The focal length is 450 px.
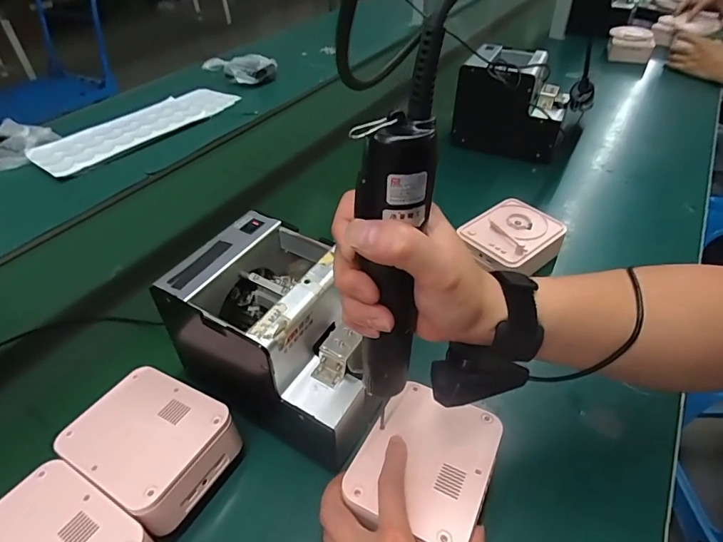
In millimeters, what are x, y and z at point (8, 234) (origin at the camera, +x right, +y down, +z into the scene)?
(-556, -57, 704)

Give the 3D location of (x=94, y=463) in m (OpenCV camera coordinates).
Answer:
(-0.212, 0.152, 0.354)

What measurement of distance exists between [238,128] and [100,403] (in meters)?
0.675

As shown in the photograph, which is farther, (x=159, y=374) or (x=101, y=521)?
(x=159, y=374)

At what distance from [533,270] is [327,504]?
415mm

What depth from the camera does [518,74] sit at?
714mm

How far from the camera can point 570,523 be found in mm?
388

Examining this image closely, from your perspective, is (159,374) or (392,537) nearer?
(392,537)

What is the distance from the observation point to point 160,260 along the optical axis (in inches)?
24.54

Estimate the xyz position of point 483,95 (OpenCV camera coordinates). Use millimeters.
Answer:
(205, -295, 751)

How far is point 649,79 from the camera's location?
1.070 m

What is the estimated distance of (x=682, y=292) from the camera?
12.34 inches

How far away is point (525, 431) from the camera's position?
43.9 cm

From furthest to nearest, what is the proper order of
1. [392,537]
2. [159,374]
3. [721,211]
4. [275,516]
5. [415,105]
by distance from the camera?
[721,211]
[159,374]
[275,516]
[392,537]
[415,105]

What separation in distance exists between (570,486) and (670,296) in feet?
0.669

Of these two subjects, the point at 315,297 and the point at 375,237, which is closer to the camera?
the point at 375,237

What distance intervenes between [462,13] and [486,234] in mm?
1484

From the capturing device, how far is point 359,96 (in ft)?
3.763

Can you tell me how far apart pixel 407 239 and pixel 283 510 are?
28.3 centimetres

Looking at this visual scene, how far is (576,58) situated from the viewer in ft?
4.238

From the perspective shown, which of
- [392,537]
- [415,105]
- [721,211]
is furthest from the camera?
[721,211]

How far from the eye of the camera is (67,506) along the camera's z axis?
1.082ft

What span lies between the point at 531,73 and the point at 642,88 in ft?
1.637
